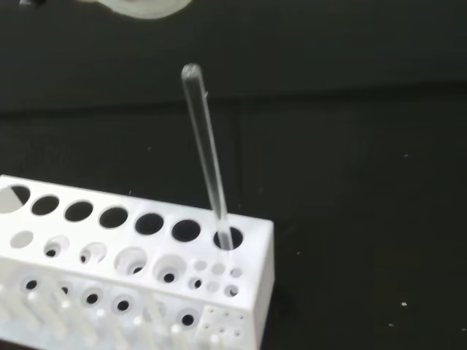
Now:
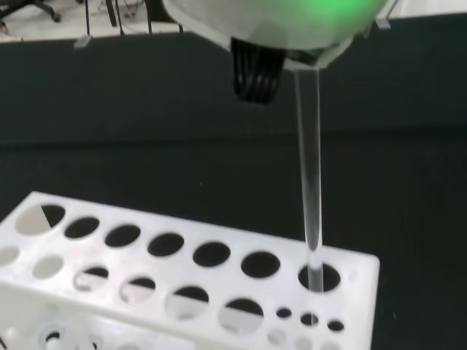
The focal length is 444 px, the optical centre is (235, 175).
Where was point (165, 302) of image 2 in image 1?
[114, 263]
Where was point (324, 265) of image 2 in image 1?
[232, 229]
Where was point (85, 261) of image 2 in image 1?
[50, 233]
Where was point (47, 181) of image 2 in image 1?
[10, 152]
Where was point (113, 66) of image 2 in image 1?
[62, 29]
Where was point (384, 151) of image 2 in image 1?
[306, 115]
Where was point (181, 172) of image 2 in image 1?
[131, 140]
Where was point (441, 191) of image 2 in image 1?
[347, 151]
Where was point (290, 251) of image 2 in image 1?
[209, 219]
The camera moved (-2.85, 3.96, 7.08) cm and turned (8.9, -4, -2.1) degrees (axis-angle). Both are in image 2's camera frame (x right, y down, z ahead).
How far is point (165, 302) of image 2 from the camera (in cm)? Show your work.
In image 1: (114, 263)
Lens distortion: small
Corrected for the turn = (114, 263) rotated by (-8.9, 4, 2.1) degrees = (138, 331)
Disparity in y = 331 - 302 = 29 px
Pixels from centre = 331 - 175 = 156 px
Depth = (focal length · move down - pixels from centre · move ahead) / disparity = (444 · 3.96 - 156 · 7.08) / 29 = (1758.24 - 1104.48) / 29 = 653.76 / 29 = 22.5 cm
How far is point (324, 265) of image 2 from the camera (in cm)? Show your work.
In image 1: (232, 229)
Lens distortion: small
Corrected for the turn = (232, 229) rotated by (-8.9, 4, 2.1) degrees = (260, 302)
Disparity in x = 260 - 324 = -64 px
Pixels from centre = 260 - 235 = 25 px
Depth = (focal length · move right - pixels from centre · move ahead) / disparity = (444 · (-2.85) - 25 · 7.08) / (-64) = (-1265.4 - 177) / (-64) = -1442.4 / (-64) = 22.5 cm
